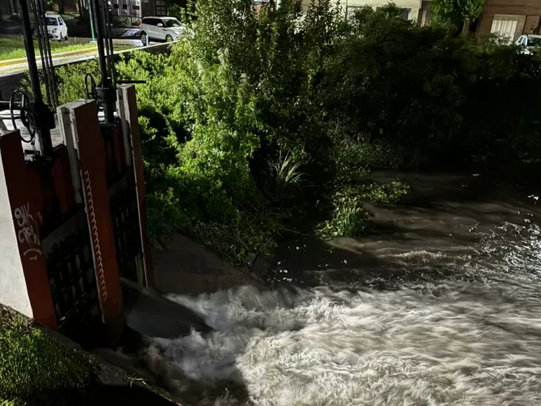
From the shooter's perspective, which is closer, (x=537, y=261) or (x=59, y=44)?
(x=537, y=261)

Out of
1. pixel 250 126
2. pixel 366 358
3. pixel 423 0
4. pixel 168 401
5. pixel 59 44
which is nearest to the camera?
pixel 168 401

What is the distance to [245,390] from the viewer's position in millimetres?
5695

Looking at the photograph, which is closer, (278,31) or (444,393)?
(444,393)

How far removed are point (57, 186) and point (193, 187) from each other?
3.64 m

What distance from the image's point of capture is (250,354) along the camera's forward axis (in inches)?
249

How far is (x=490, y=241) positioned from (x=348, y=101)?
5.88 m

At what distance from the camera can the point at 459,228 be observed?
1085 cm

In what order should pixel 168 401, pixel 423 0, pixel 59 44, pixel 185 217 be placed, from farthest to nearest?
pixel 423 0, pixel 59 44, pixel 185 217, pixel 168 401

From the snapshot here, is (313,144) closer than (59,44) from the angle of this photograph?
Yes

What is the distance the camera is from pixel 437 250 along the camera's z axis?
971 centimetres

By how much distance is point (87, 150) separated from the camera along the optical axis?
5319 millimetres

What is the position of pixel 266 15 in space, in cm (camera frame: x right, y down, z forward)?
(-11, -473, 1151)

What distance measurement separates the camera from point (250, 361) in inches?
244

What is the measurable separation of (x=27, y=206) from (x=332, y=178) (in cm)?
973

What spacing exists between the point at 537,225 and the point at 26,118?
11.1m

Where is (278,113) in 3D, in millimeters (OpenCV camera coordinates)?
(216, -2303, 11704)

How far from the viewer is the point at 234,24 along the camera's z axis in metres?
10.9

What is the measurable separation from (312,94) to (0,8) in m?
7.37

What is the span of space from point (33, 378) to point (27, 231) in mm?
1449

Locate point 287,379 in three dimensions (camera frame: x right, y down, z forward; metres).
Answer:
(0.22, 2.26, 5.86)

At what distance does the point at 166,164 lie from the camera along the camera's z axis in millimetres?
9862

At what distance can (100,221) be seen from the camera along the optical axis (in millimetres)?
5648
